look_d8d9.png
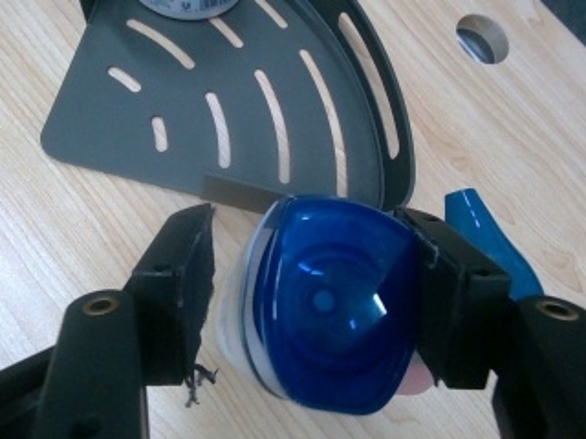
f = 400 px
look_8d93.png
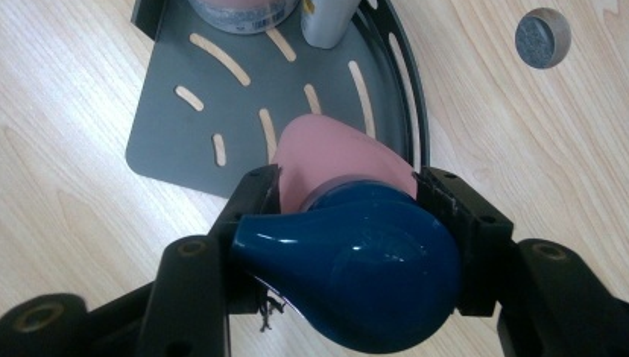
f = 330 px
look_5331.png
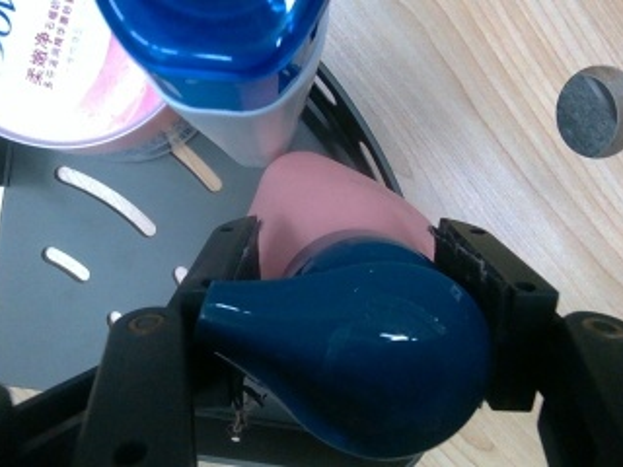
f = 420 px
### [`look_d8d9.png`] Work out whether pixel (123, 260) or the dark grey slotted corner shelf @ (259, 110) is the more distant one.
The dark grey slotted corner shelf @ (259, 110).

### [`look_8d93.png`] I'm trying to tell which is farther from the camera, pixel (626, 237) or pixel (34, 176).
Pixel (626, 237).

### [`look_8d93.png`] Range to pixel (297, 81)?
26.0 cm.

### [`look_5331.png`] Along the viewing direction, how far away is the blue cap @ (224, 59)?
5.7 cm.

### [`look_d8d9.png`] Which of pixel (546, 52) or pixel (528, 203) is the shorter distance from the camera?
Pixel (528, 203).

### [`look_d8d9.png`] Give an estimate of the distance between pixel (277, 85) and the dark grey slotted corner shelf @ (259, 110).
2.6 cm.

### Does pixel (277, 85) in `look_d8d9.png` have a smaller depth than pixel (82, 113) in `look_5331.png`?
Nope.

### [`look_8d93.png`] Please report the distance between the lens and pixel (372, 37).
26.0 cm.

